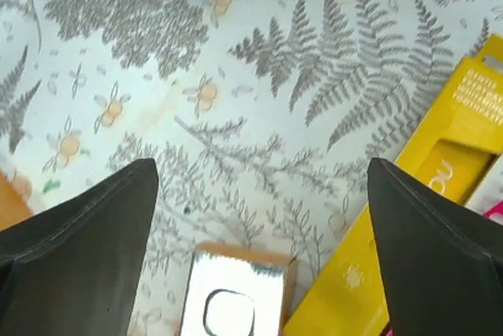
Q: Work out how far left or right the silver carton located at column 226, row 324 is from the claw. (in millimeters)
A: left: 16 millimeters
